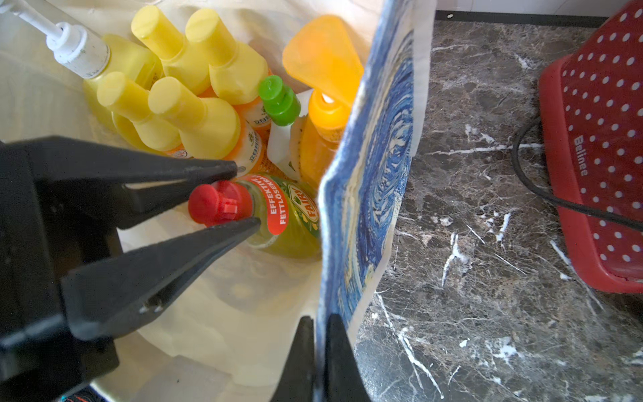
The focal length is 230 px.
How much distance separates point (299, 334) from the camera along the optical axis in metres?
0.081

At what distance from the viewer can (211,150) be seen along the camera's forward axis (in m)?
0.188

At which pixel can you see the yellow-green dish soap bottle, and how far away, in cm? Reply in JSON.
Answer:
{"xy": [295, 215], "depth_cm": 17.7}

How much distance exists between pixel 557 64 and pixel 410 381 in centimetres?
43.6

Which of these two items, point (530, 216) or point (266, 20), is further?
point (530, 216)

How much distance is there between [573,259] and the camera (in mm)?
268

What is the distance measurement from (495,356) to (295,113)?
0.359 metres

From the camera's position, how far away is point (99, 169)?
0.098 metres

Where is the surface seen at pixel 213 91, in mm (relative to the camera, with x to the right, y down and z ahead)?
(-104, -98, 218)

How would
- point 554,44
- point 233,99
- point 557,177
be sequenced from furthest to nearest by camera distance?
point 554,44, point 557,177, point 233,99

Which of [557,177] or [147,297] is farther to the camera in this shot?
[557,177]

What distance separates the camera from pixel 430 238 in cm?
32.2

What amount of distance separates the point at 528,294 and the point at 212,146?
0.399m

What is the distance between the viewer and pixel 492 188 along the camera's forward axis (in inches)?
12.48

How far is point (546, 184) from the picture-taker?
0.995 feet

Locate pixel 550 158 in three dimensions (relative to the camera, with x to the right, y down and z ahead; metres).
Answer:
(0.300, -0.050, 0.292)

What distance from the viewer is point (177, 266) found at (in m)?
0.096

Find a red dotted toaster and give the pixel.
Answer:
[601,157]

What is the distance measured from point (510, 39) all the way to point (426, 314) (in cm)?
41.0
